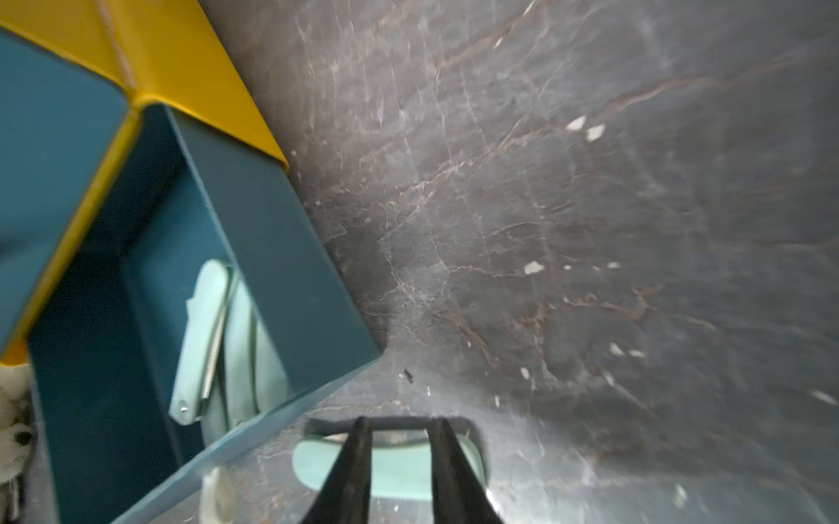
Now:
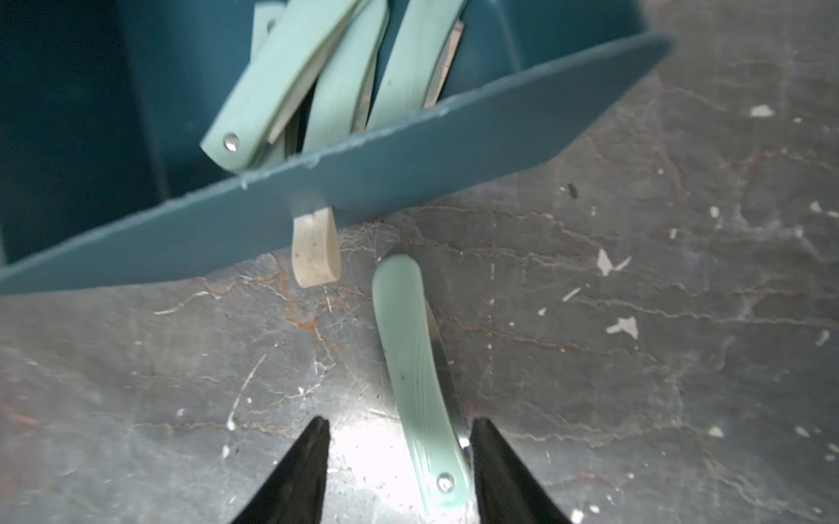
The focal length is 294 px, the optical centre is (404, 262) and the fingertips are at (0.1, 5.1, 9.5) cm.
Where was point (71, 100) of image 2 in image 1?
[104, 407]
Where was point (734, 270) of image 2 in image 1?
[562, 430]
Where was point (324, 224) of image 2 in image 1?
[216, 480]
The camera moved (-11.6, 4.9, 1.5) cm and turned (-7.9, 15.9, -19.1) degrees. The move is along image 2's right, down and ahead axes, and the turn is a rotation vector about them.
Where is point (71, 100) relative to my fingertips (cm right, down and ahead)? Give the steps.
In image 1: (104, 407)
Lens distortion: small
With the camera's turn undone = (104, 407) rotated by (7.9, -15.9, 19.1) degrees = (-159, 251)
Shift in x = -159 − 71 = -230 px
Pixels from centre = -159 − 404 = -563 px
Depth = (focal length × move right − pixels from centre × move ahead) / shift = (294 × (-11.6) − (-563) × 1.5) / (-230) = (-3410.4 − (-844.5)) / (-230) = -2565.9 / (-230) = 11.2 cm
Right of the camera ≈ -12.7 cm
Down from the camera ≈ -5.8 cm
From the fingertips = (right, down, depth) − fingertips = (-12.7, -5.8, 11.2) − (0.1, 5.1, 9.5) = (-12.8, -10.9, 1.7) cm
Would the fingertips close on that exact spot? no
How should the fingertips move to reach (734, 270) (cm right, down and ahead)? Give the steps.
In image 1: (562, 430)
Lens distortion: small
With the camera's turn undone = (562, 430) rotated by (7.9, -15.9, 19.1) degrees = (416, 394)
Shift in x = 416 − 734 = -318 px
Pixels from centre = 416 − 404 = 12 px
Depth = (focal length × move right − pixels from centre × move ahead) / shift = (294 × (-11.6) − 12 × 1.5) / (-318) = (-3410.4 − 18) / (-318) = -3428.4 / (-318) = 10.8 cm
Right of the camera = (x − centre x) × depth / focal length = (734 − 404) × 10.8 / 294 = 12.1 cm
Down from the camera = (y − centre y) × depth / focal length = (270 − 262) × 10.8 / 294 = 0.3 cm
From the fingertips = (right, down, depth) − fingertips = (12.1, 0.3, 10.8) − (0.1, 5.1, 9.5) = (12.0, -4.8, 1.3) cm
Would the fingertips close on that exact spot? no
